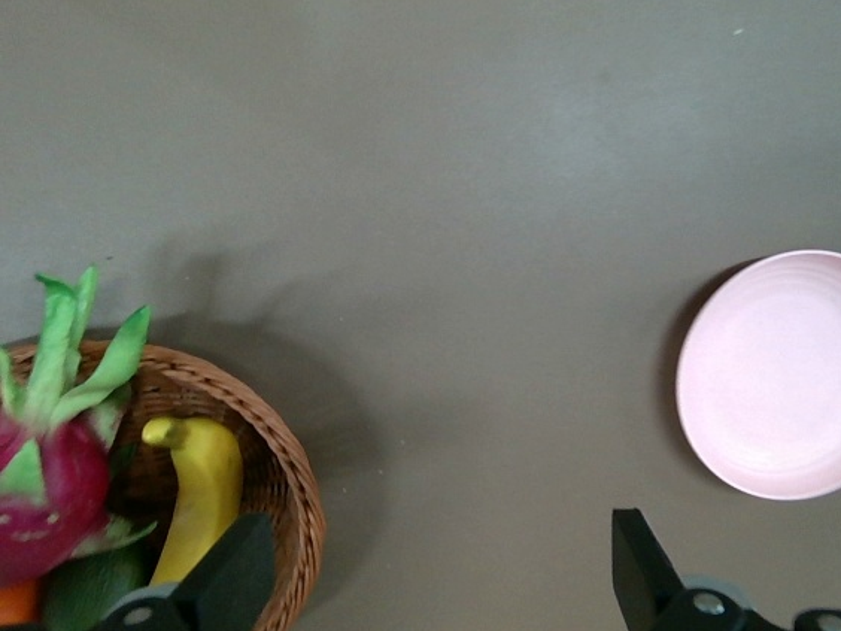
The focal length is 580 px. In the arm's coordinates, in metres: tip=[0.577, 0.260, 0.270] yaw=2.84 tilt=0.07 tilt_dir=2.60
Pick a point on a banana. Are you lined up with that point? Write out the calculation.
Banana: at (203, 446)
Spot straight below the gripper: (437, 343)
Offset right in the picture ≈ -0.150 m
Offset up in the picture ≈ -0.051 m
Picture right, in the arm's axes = (cos(yaw), sin(yaw)) = (cos(2.84), sin(2.84)) = (-0.955, 0.297)
Picture up, in the arm's axes = (-sin(yaw), cos(yaw)) = (-0.297, -0.955)
Move = offset right * picture right + offset up * picture up = -0.150 * (-0.955, 0.297) + (-0.051) * (-0.297, -0.955) = (0.158, 0.004) m
Goal = tip + move = (0.577, 0.260) + (0.158, 0.004) = (0.735, 0.264) m
Length of the move = sqrt(0.158^2 + 0.004^2) = 0.158 m
Lined up (within 0.02 m)? 0.158 >= 0.02, so no
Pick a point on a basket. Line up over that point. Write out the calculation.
Basket: at (176, 384)
Spot straight below the gripper: (437, 343)
Offset right in the picture ≈ -0.174 m
Offset up in the picture ≈ -0.016 m
Picture right, in the arm's axes = (cos(yaw), sin(yaw)) = (cos(2.84), sin(2.84)) = (-0.955, 0.297)
Picture up, in the arm's axes = (-sin(yaw), cos(yaw)) = (-0.297, -0.955)
Move = offset right * picture right + offset up * picture up = -0.174 * (-0.955, 0.297) + (-0.016) * (-0.297, -0.955) = (0.171, -0.036) m
Goal = tip + move = (0.577, 0.260) + (0.171, -0.036) = (0.748, 0.224) m
Length of the move = sqrt(0.171^2 + (-0.036)^2) = 0.175 m
Already lined up (within 0.02 m)? 0.175 >= 0.02, so no
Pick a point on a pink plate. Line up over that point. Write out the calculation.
Pink plate: at (799, 372)
Spot straight below the gripper: (437, 343)
Offset right in the picture ≈ 0.286 m
Offset up in the picture ≈ -0.030 m
Picture right, in the arm's axes = (cos(yaw), sin(yaw)) = (cos(2.84), sin(2.84)) = (-0.955, 0.297)
Picture up, in the arm's axes = (-sin(yaw), cos(yaw)) = (-0.297, -0.955)
Move = offset right * picture right + offset up * picture up = 0.286 * (-0.955, 0.297) + (-0.030) * (-0.297, -0.955) = (-0.264, 0.114) m
Goal = tip + move = (0.577, 0.260) + (-0.264, 0.114) = (0.313, 0.374) m
Length of the move = sqrt((-0.264)^2 + 0.114^2) = 0.288 m
Already lined up (within 0.02 m)? 0.288 >= 0.02, so no
